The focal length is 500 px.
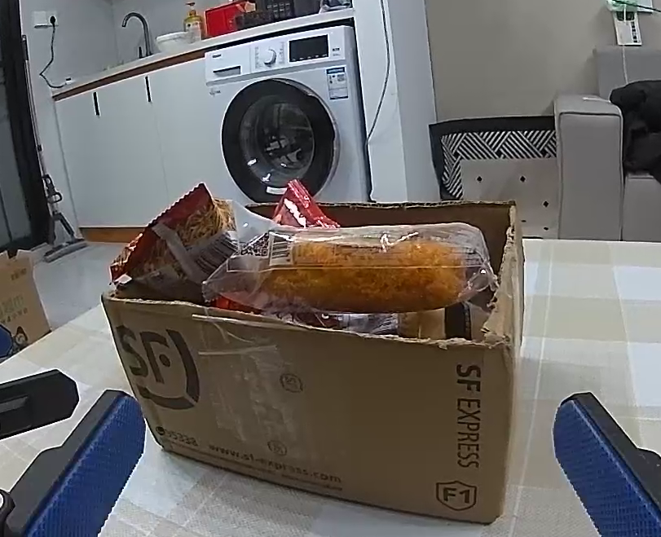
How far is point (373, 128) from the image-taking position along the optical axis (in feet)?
6.704

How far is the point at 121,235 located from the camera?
8.840 feet

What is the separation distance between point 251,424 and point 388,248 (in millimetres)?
118

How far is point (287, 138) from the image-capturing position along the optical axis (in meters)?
2.189

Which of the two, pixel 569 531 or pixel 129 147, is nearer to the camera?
pixel 569 531

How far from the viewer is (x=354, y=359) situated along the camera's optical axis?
0.198 metres

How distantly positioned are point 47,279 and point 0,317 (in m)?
0.950

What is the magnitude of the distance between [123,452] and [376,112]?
2049 millimetres

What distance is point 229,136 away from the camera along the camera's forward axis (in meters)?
2.162

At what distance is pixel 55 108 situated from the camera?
2473 mm

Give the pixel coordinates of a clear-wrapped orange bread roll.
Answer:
(367,269)

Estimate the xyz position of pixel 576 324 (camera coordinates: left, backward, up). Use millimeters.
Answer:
(-214, -397, -50)

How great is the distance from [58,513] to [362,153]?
82.48 inches

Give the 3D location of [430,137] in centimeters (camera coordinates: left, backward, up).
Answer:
(-49.2, -237.4, 64.6)

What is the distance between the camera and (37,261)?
8.490 ft

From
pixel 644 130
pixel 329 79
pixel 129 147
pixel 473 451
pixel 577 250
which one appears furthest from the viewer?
pixel 129 147

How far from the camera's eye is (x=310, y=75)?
1.989 metres

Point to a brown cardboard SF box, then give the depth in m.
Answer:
(326,412), 0.218 m

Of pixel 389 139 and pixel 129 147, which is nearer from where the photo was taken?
pixel 389 139
